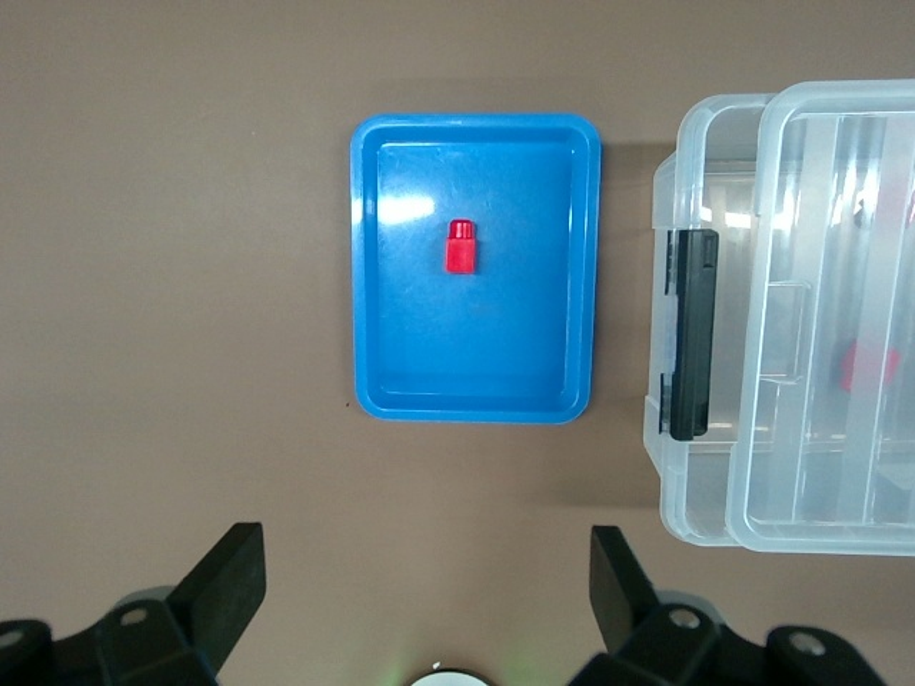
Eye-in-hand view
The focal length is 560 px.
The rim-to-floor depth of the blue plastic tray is 2.7 centimeters.
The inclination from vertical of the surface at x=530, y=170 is 90 deg.
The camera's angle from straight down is 10 deg.
